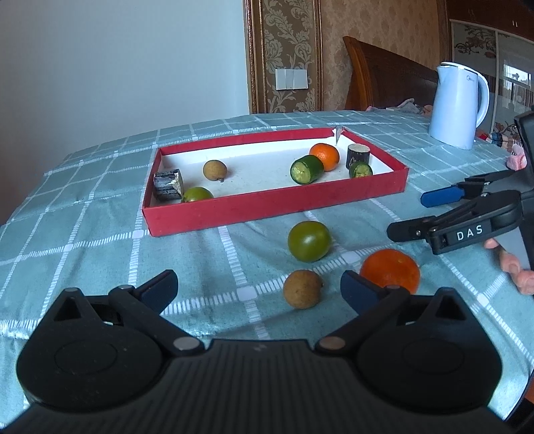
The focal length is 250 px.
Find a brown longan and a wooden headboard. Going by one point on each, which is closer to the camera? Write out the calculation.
Brown longan: at (302, 289), depth ~ 15.2 cm
Wooden headboard: at (390, 83), depth ~ 125.4 cm
Compare the depths: 15.2 < 125.4
Closer to the camera: brown longan
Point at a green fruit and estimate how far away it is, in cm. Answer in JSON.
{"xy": [309, 241], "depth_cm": 18.4}
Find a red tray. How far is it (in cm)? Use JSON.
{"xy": [267, 204], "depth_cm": 24.1}
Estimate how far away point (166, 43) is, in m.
0.68
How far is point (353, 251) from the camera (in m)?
0.20
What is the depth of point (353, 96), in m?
1.17
